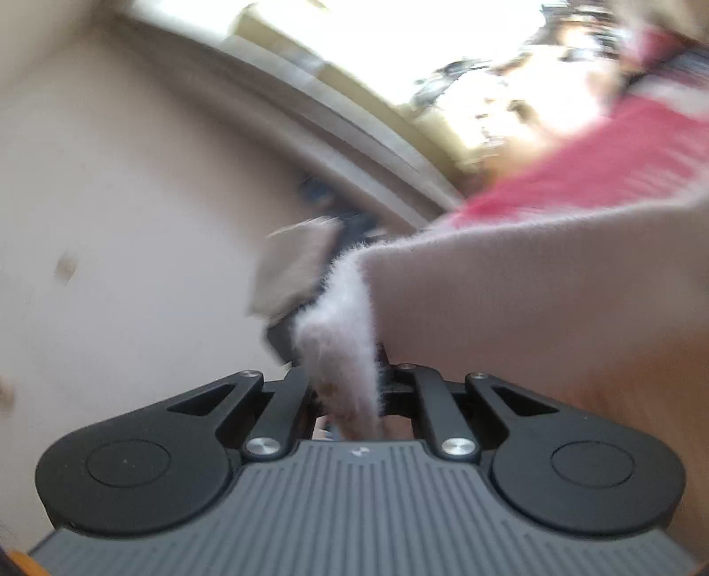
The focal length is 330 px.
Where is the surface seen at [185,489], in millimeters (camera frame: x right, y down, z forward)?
(-30, 33, 43)

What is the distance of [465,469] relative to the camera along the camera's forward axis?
0.05m

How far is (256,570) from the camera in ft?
0.10

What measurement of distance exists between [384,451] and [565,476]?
0.04m

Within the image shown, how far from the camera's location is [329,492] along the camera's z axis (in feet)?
0.16

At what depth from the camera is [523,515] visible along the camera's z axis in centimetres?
4.0

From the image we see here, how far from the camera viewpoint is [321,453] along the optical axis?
2.35 inches

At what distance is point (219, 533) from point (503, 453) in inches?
2.08

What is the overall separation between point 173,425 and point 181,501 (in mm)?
25

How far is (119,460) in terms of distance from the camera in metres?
0.05

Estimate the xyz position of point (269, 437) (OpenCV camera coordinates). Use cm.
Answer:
(-1.9, 2.9, 6.3)

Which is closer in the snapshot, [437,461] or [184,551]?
[184,551]

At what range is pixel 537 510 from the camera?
0.04 m

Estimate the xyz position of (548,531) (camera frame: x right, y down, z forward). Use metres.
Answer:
(0.030, 0.037, 0.036)

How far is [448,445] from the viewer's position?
60 mm

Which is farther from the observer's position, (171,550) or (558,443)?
(558,443)

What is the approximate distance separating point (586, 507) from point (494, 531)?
19 mm

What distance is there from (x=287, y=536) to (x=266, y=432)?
2.9 cm

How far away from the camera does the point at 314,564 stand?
0.03 meters

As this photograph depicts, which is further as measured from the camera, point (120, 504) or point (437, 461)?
point (437, 461)

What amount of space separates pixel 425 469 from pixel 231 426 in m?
0.05
